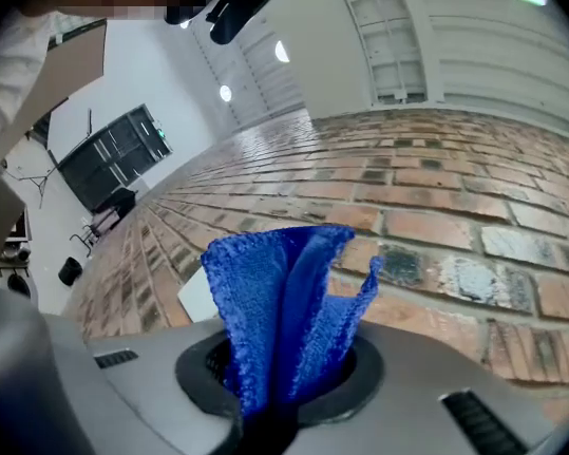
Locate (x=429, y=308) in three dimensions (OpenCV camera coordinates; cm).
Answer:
(12.2, 6.9, 9.6)

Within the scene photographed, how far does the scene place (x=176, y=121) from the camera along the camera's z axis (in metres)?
3.271

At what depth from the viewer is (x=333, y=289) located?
150 millimetres

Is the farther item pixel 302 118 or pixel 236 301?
pixel 302 118

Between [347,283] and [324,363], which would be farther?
[347,283]

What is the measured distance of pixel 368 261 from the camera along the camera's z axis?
0.156m

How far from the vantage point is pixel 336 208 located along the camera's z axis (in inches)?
9.39

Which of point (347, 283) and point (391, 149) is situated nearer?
point (347, 283)

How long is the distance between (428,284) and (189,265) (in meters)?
0.358

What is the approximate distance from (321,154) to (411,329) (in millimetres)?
440

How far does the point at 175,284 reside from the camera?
0.255m

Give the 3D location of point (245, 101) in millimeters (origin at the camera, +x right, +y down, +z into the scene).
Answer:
(-1018, -3197, 3430)

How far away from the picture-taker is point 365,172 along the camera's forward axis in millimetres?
280

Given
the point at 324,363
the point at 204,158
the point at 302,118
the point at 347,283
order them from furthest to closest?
the point at 204,158 > the point at 302,118 > the point at 347,283 > the point at 324,363

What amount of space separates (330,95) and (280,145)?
1.708ft

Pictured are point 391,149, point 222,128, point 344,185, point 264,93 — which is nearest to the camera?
point 344,185

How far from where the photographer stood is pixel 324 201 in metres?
0.264

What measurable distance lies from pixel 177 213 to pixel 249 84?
427.7 cm

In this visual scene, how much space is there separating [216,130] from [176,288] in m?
5.029

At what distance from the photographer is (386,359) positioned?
0.156 ft

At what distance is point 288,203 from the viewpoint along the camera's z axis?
0.301 m

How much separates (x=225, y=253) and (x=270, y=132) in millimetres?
1309

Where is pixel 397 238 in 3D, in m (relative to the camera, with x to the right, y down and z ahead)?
(0.130, 0.012, 0.160)
